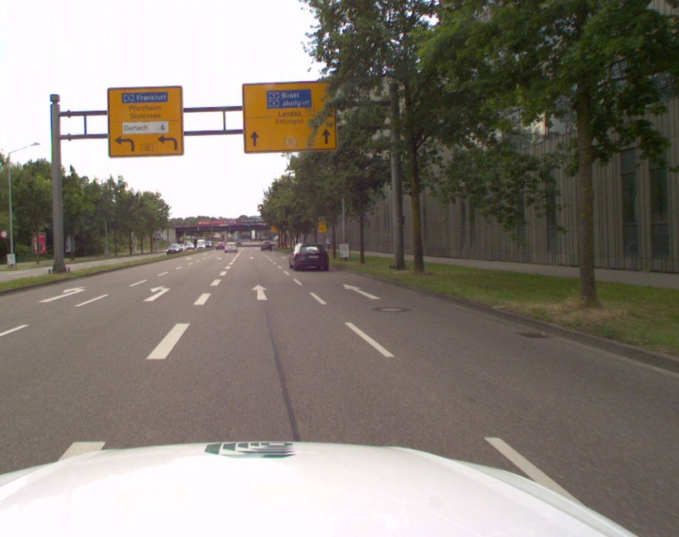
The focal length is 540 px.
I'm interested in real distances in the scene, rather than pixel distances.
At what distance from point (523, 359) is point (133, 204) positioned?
74.9m

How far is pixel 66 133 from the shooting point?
821 inches

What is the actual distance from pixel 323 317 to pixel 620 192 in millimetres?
14746

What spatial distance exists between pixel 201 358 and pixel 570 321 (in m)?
5.90

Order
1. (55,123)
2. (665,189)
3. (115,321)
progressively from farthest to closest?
(55,123), (665,189), (115,321)

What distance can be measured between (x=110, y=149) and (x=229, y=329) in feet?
51.7

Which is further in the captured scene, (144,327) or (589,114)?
(589,114)

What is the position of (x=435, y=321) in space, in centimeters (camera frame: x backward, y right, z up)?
(-1053, 165, -94)

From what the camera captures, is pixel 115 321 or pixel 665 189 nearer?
pixel 115 321

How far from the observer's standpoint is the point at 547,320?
32.4ft

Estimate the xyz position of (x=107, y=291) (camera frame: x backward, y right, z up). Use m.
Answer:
(-15.82, -7.27, -0.73)

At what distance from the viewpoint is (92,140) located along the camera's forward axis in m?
21.0

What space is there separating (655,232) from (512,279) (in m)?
5.34

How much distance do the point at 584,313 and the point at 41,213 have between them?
4863 centimetres

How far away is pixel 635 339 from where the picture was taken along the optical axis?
7986mm

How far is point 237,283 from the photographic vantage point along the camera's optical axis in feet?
62.9

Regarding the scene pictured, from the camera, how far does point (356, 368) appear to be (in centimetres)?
656

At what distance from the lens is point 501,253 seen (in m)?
30.0

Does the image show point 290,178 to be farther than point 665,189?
Yes

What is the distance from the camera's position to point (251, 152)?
884 inches

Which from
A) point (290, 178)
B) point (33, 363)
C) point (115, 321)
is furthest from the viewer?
point (290, 178)

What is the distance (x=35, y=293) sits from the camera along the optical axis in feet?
49.5

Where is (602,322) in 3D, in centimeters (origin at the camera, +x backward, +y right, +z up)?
(-919, 386, -78)
